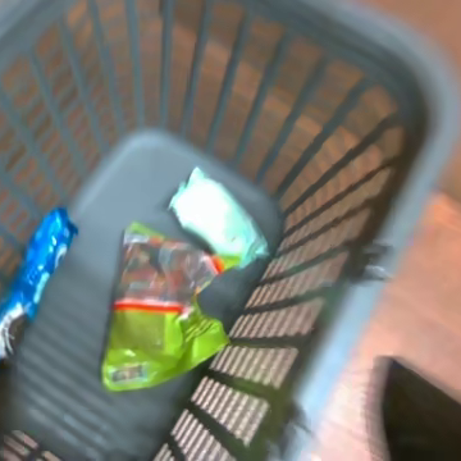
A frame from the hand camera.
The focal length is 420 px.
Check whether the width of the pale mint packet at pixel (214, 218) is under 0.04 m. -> No.
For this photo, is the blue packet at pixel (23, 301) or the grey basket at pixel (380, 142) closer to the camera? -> The grey basket.
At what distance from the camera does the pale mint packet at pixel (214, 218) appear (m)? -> About 0.462 m.
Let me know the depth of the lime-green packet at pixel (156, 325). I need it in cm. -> About 42.9 cm.
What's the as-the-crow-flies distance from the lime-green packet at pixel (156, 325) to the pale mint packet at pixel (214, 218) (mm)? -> About 132 mm.
